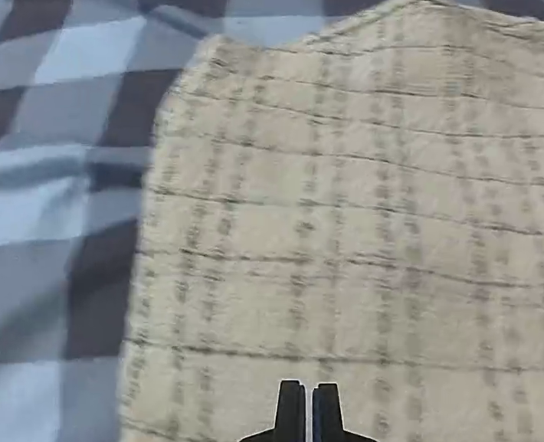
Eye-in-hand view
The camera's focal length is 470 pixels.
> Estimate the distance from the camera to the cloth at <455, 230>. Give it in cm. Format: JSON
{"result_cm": 20.9}
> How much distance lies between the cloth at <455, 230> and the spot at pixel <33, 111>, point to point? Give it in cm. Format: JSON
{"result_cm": 28.0}
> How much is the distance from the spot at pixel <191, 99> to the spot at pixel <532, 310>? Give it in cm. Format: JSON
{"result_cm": 20.2}
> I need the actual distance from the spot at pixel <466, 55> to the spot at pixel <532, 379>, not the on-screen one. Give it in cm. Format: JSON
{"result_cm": 20.5}
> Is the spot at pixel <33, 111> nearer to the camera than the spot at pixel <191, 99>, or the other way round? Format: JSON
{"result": "spot at pixel <191, 99>"}
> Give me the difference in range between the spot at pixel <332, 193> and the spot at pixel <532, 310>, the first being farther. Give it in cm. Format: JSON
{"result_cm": 3.7}
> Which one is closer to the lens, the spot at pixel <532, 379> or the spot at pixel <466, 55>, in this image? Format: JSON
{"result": "spot at pixel <532, 379>"}
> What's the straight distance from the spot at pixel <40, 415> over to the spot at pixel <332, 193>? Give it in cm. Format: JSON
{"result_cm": 17.4}
